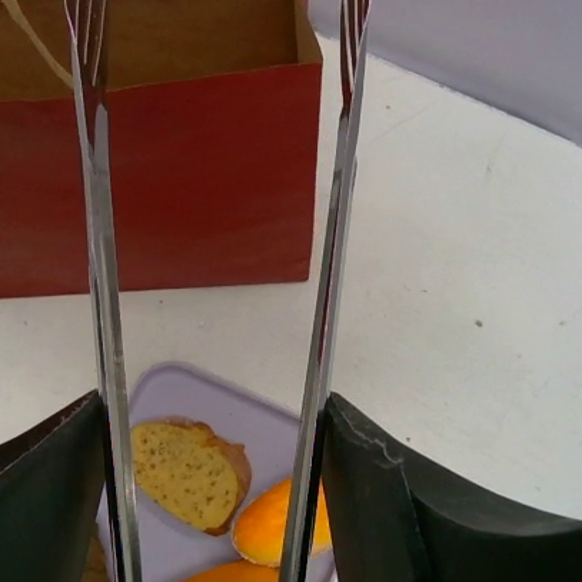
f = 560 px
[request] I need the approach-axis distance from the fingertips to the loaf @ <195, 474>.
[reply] 12.7cm
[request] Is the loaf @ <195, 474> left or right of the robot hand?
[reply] left
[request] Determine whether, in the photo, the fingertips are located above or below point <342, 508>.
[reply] above
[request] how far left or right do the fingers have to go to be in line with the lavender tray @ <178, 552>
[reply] left: 4.4cm
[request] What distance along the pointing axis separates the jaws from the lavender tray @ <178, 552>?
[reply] 7.7cm
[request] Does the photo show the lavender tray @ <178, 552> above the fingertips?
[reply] no
